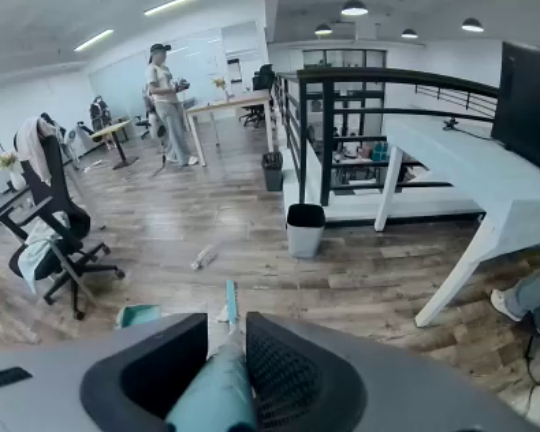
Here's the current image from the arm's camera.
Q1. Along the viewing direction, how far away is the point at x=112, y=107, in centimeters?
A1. 471.9 cm

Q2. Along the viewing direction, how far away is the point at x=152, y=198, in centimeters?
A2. 204.9 cm

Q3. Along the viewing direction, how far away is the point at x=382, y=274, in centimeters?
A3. 116.9 cm

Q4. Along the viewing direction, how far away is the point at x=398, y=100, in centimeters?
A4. 624.0 cm

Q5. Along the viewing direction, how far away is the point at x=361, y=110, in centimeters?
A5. 115.2 cm

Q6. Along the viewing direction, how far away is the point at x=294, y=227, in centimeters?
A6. 115.2 cm

